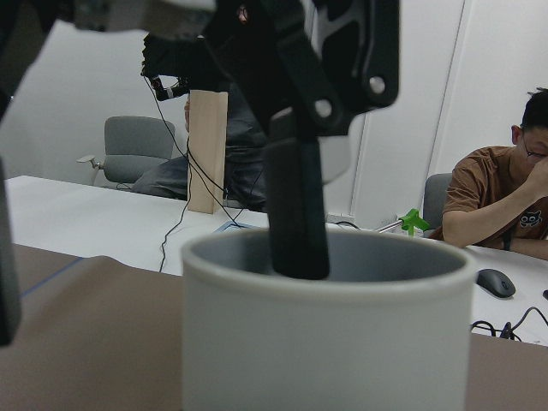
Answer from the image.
The picture puts point 246,295 at a depth of 90 millimetres.
Between point 456,95 and point 324,376, the nearer to the camera turns out to be point 324,376.
From the lens, point 480,330 is about 716 millimetres away.
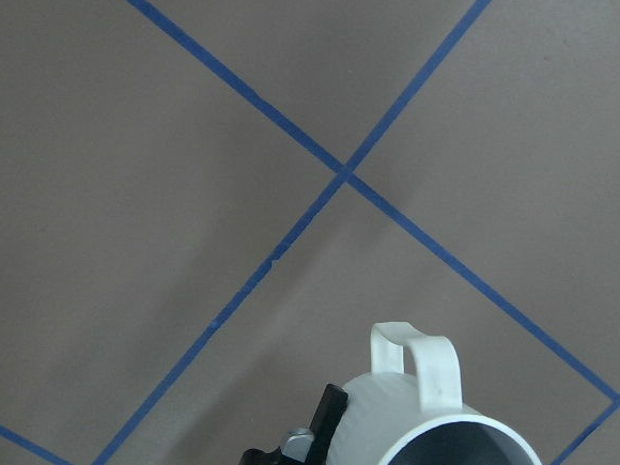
The picture puts point 466,117 at a depth of 429 millimetres.
From the lens, point 548,280 is about 477 millimetres away.
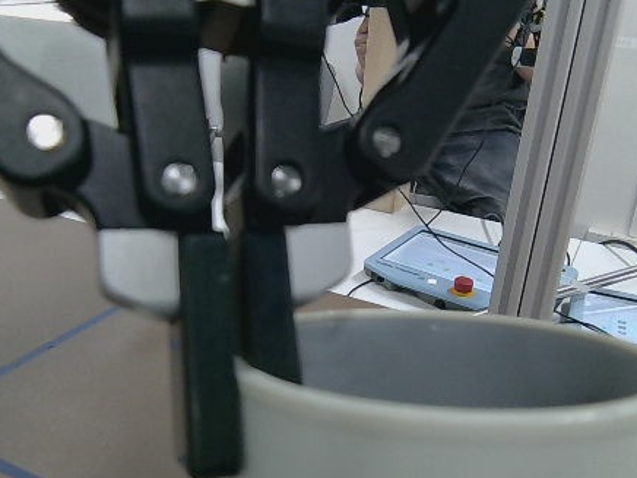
The picture puts point 268,243 at a depth of 120 millimetres.
From the lens, point 76,192 is about 111 millimetres away.
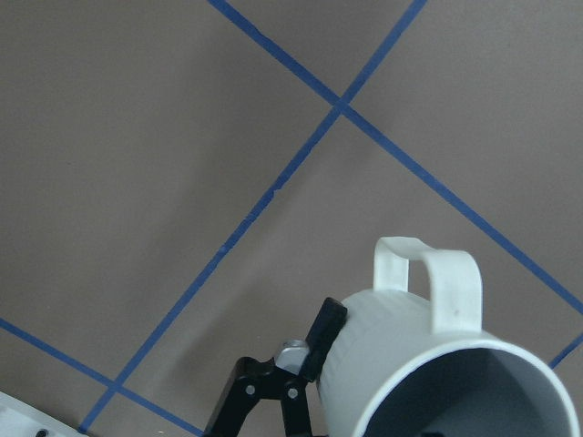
The picture puts point 245,248 at a depth of 433 millimetres.
From the lens, point 209,295 is about 446 millimetres away.
